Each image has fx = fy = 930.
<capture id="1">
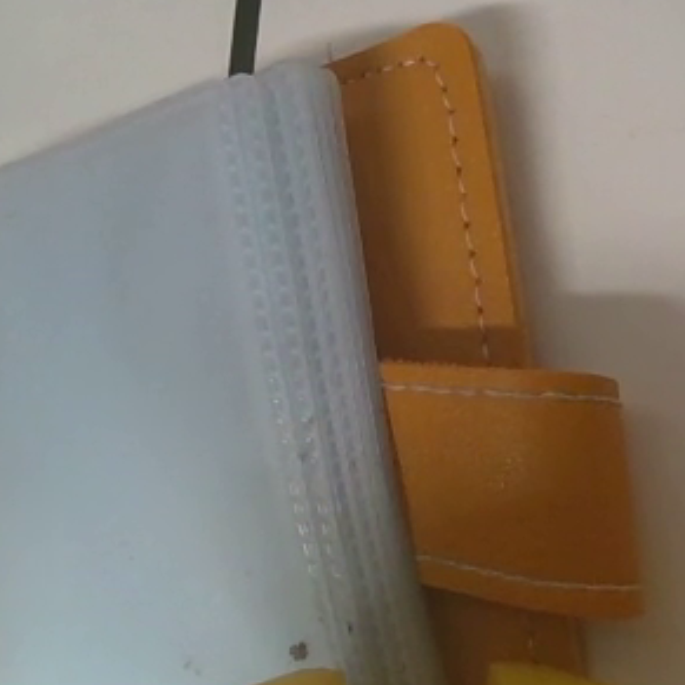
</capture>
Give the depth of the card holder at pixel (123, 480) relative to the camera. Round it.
10 centimetres.
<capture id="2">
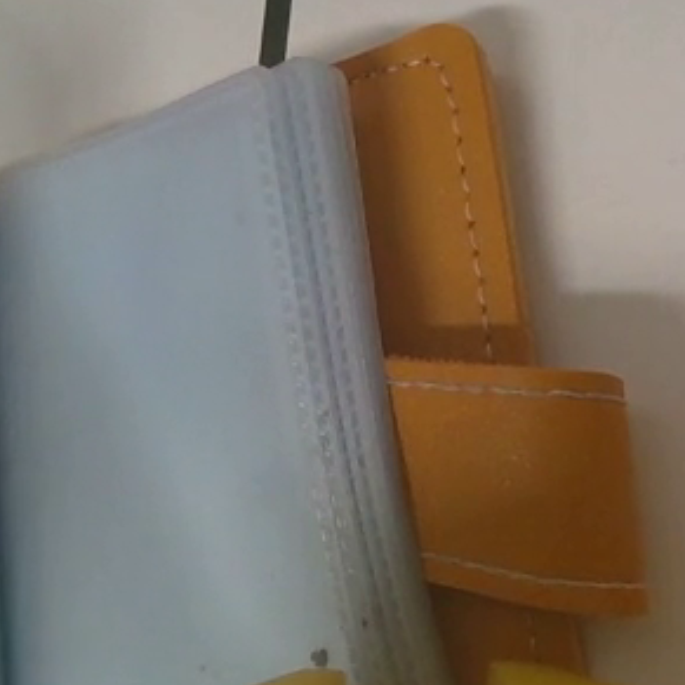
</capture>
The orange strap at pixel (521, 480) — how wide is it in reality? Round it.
2 centimetres.
